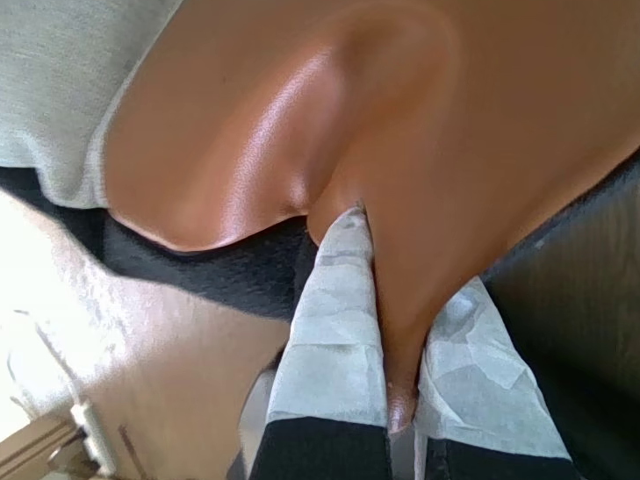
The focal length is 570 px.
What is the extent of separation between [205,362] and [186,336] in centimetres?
6.2

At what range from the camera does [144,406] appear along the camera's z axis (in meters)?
1.24

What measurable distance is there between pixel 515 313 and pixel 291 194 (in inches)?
21.39

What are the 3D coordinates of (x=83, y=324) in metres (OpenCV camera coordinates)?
(-0.536, 0.193, 1.286)

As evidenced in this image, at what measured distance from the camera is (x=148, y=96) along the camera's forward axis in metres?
0.19

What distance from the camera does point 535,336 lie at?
2.067ft

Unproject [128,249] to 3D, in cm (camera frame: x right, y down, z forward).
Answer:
(-6.2, 0.3, 18.4)

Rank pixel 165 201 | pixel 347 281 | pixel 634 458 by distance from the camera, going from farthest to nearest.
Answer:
pixel 634 458 → pixel 165 201 → pixel 347 281

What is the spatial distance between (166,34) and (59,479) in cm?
150.9

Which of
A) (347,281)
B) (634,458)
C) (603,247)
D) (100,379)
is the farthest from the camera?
(100,379)

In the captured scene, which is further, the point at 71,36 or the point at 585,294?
the point at 585,294

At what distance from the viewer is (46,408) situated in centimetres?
155.5

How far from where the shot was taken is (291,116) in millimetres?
144

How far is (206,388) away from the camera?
108.4cm

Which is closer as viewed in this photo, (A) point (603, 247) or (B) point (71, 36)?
(B) point (71, 36)

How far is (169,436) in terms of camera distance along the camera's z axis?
121.8cm

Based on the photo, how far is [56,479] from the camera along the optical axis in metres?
1.39

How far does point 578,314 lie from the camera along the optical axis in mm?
592

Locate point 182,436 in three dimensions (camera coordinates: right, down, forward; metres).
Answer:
(-0.293, 0.419, 1.190)

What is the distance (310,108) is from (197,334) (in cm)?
95.3

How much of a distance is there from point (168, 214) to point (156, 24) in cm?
6.9

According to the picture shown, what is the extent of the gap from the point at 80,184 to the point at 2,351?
1672 millimetres

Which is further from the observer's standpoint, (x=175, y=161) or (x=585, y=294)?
(x=585, y=294)
